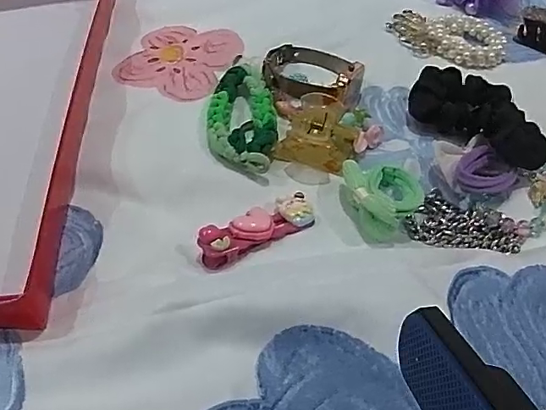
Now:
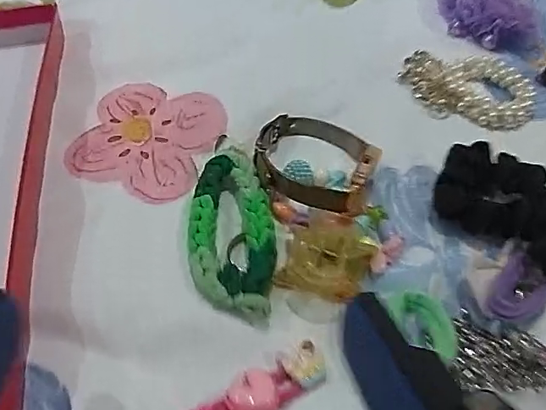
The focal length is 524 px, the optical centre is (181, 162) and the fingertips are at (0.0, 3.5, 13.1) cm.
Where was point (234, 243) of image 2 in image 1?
[244, 126]
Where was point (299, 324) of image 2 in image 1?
[293, 183]
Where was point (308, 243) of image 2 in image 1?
[301, 118]
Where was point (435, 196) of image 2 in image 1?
[410, 103]
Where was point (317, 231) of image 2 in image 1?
[308, 110]
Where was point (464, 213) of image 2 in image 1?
[435, 114]
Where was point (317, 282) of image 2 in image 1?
[309, 152]
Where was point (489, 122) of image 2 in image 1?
[464, 61]
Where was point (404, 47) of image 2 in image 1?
[395, 7]
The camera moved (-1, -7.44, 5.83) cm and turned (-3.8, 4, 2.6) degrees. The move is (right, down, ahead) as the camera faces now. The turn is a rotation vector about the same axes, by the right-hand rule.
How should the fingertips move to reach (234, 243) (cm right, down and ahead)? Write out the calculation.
Same point in image 1: (244, 126)
Lens distortion: small
Without the rotation = (244, 126) rotated by (3.8, -4, -2.6) degrees = (205, 89)
Parallax in y = 89 − 243 = -154 px
Pixels from centre = 89 − 162 = -73 px
Depth = (focal length × move down − pixels from centre × move ahead) / parallax = (524 × (-7.44) − (-73) × 5.83) / (-154) = (-3898.56 − (-425.59)) / (-154) = -3472.97 / (-154) = 22.6 cm
Right of the camera = (x − centre x) × depth / focal length = (234 − 181) × 22.6 / 524 = 2.3 cm
Down from the camera = (y − centre y) × depth / focal length = (243 − 162) × 22.6 / 524 = 3.5 cm
From the fingertips = (right, down, depth) − fingertips = (2.3, 3.5, 22.6) − (0.0, 3.5, 13.1) = (2.3, 0.0, 9.5) cm
Would closing now pinch that exact spot? no
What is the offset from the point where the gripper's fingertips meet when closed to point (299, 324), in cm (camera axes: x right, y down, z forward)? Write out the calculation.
Same point in image 1: (293, 183)
Lens distortion: small
Without the rotation = (293, 183) rotated by (3.8, -4, -2.6) degrees = (255, 144)
Parallax in y = 144 − 324 = -180 px
Pixels from centre = 144 − 162 = -18 px
Depth = (focal length × move down − pixels from centre × move ahead) / parallax = (524 × (-7.44) − (-18) × 5.83) / (-180) = (-3898.56 − (-104.94)) / (-180) = -3793.62 / (-180) = 21.1 cm
Right of the camera ≈ 5.0 cm
Down from the camera ≈ 6.8 cm
From the fingertips = (right, down, depth) − fingertips = (5.0, 6.8, 21.1) − (0.0, 3.5, 13.1) = (5.0, 3.3, 8.0) cm
Would closing now pinch that exact spot? no
